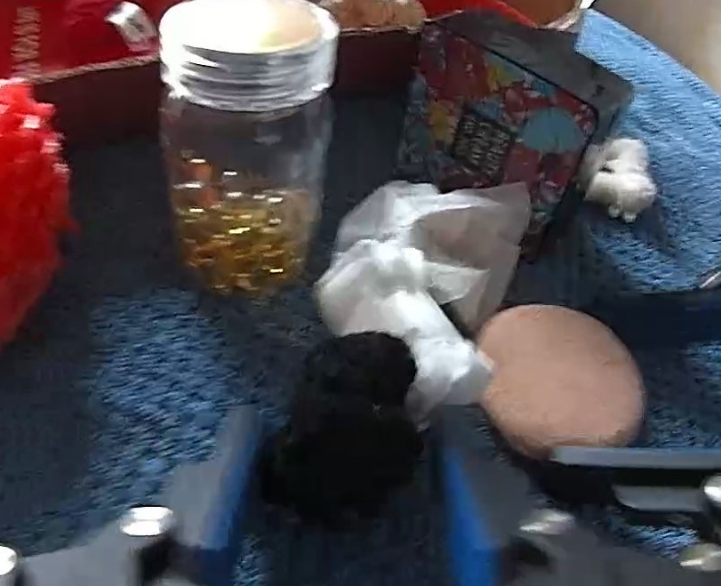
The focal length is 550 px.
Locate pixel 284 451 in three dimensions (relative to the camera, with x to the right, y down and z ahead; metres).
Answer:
(-0.015, 0.032, 0.106)

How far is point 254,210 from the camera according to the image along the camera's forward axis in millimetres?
131

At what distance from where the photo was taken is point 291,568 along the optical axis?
0.338ft

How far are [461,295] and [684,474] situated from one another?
76 mm

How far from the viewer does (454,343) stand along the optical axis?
0.406 feet

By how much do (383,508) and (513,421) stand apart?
3.8cm

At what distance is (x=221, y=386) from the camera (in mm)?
128

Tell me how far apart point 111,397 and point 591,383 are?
12.2 cm

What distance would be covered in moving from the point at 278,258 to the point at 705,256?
0.179m

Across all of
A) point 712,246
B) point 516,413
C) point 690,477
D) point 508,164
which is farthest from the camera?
point 712,246

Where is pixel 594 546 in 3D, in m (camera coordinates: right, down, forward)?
(0.035, 0.038, 0.070)

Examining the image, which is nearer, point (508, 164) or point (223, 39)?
point (223, 39)

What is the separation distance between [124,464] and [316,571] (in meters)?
0.049

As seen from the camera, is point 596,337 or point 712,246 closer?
point 596,337

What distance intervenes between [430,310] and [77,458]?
90 mm

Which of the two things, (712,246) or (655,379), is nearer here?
(655,379)

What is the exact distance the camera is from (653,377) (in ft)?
0.500

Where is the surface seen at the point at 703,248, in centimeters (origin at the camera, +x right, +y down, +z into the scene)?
(15.0, -1.9, 20.4)

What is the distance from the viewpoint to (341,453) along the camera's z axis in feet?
0.343

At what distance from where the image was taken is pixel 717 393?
0.498 feet

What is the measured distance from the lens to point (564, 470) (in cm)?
11.7

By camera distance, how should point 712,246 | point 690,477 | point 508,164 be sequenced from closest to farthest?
1. point 690,477
2. point 508,164
3. point 712,246

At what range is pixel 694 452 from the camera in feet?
0.329
